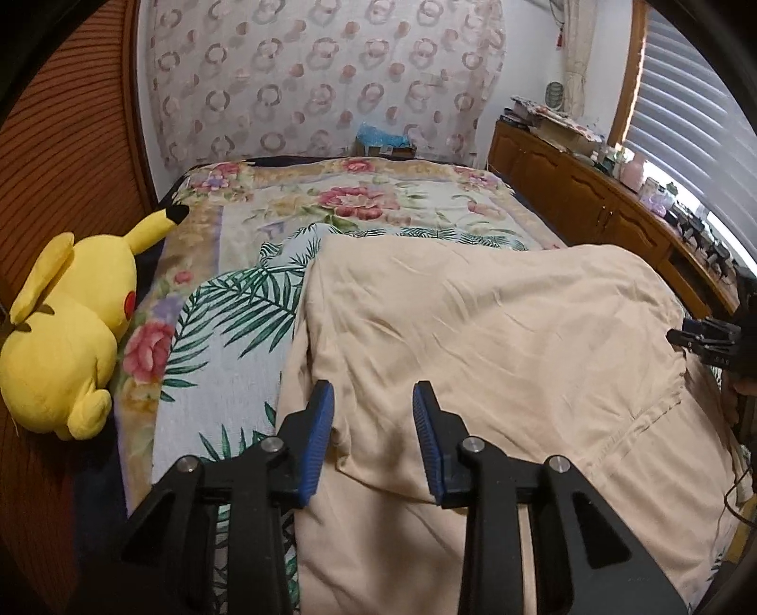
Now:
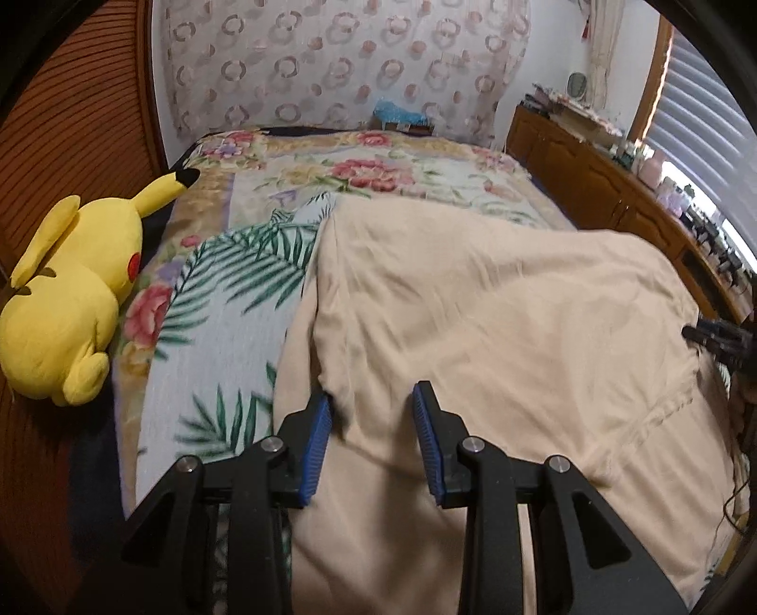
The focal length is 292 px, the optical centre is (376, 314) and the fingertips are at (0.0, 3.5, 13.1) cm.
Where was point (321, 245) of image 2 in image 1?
[308, 289]
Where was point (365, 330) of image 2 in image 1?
[352, 371]
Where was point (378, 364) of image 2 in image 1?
[364, 401]
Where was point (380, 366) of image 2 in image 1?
[366, 403]
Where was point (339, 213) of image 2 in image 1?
[323, 258]
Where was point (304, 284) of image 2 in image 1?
[294, 327]
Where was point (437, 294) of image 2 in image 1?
[417, 330]
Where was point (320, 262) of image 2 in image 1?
[308, 307]
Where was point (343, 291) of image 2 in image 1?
[331, 333]
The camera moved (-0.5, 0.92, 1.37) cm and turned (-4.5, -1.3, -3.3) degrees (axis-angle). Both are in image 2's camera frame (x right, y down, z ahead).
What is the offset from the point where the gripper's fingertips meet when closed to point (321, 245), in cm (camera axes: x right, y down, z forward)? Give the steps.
Same point in image 1: (308, 289)
Lens distortion: too large to triangulate
Estimated depth ≈ 17.6 cm
Right of the camera ≈ -3.4 cm
Down from the camera ≈ -4.3 cm
From the fingertips = (right, down, depth) - fingertips = (-3.4, -4.3, 17.6) - (0.0, 3.5, 13.1) = (-3.4, -7.8, 4.5) cm
Is that point where the fingertips would close? no
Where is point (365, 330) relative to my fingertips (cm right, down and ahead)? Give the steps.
Same point in image 1: (352, 371)
Lens distortion: small
Without the rotation = (352, 371) rotated by (4.5, 1.3, 3.3) degrees = (356, 346)
Shift in y = 346 - 330 = 16 px
Pixels from centre = 346 - 314 = 32 px
Depth = (focal length · move down - pixels from centre · move ahead) / shift = (292 · 0.92 - 32 · 1.37) / 16 = (268.64 - 43.84) / 16 = 224.8 / 16 = 14.1 cm
Right of the camera = (x - centre x) · depth / focal length = (365 - 376) · 14.1 / 292 = -0.5 cm
Down from the camera = (y - centre y) · depth / focal length = (330 - 314) · 14.1 / 292 = 0.8 cm
From the fingertips = (right, down, depth) - fingertips = (-0.5, 0.8, 14.1) - (0.0, 3.5, 13.1) = (-0.5, -2.7, 1.0) cm
Is that point where the fingertips would close? no
